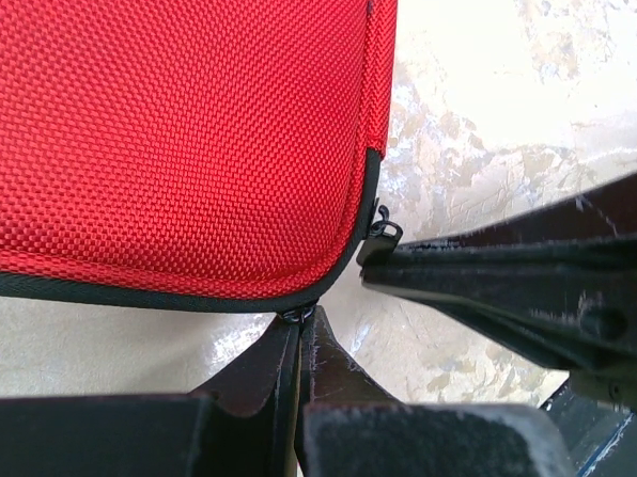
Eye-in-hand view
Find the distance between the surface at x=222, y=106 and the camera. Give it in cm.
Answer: 10.4
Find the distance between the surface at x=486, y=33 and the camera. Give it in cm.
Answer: 29.9
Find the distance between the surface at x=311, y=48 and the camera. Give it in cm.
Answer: 11.5
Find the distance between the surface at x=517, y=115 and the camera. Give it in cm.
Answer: 30.8
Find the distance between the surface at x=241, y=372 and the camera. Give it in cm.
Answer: 8.5
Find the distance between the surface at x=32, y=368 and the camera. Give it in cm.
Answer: 15.9
